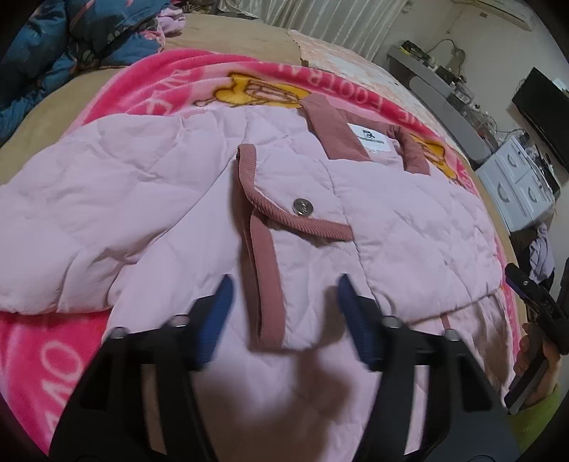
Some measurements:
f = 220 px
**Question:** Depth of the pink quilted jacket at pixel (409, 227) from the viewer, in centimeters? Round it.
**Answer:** 17

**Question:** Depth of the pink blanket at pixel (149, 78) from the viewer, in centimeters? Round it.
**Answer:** 25

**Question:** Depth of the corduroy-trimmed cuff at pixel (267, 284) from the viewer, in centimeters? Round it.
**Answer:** 11

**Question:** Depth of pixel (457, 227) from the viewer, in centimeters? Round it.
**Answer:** 21

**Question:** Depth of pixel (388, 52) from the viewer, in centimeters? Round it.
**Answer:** 183

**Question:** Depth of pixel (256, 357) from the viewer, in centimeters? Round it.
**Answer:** 11

